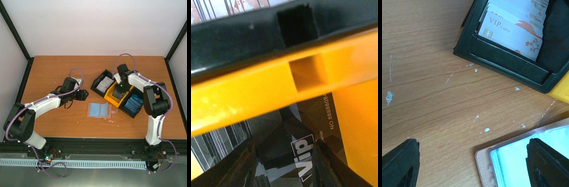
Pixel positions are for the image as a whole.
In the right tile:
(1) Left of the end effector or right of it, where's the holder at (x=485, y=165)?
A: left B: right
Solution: B
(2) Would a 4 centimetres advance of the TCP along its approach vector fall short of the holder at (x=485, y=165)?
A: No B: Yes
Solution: B
